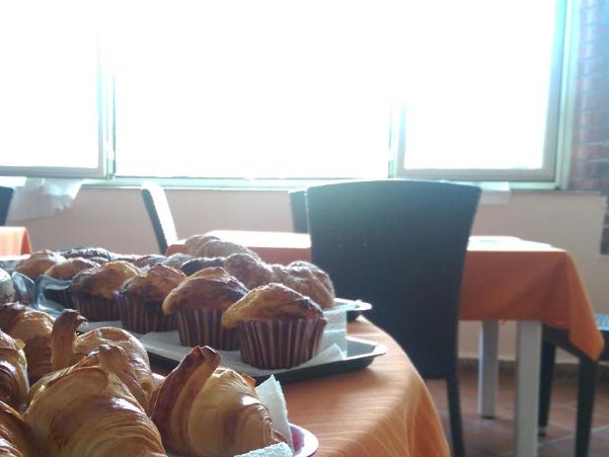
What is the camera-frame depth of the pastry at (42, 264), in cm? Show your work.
Edge pixels: (14, 270), (64, 257)
True span across the line of sight ≈ 7.7 cm
Apparent span = √((64 − 14)² + (270 − 257)²) = 52 px
Focal length ≈ 740 px
Depth = focal length × true span ÷ apparent span = 740 × 7.7 ÷ 52 = 109.6 cm
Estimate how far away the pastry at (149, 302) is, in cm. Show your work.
Edge pixels: (154, 264), (154, 332)
True span across the line of sight ≈ 8.0 cm
Apparent span = 332 − 264 = 68 px
Depth = focal length × true span ÷ apparent span = 740 × 8.0 ÷ 68 = 87.1 cm
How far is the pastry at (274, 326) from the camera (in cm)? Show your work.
Edge pixels: (221, 323), (326, 323)
True span across the line of sight ≈ 10.2 cm
Apparent span = 326 − 221 = 105 px
Depth = focal length × true span ÷ apparent span = 740 × 10.2 ÷ 105 = 71.9 cm
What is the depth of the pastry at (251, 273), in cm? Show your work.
Edge pixels: (230, 254), (267, 284)
True span across the line of sight ≈ 6.2 cm
Apparent span = √((267 − 230)² + (284 − 254)²) = 48 px
Depth = focal length × true span ÷ apparent span = 740 × 6.2 ÷ 48 = 95.6 cm
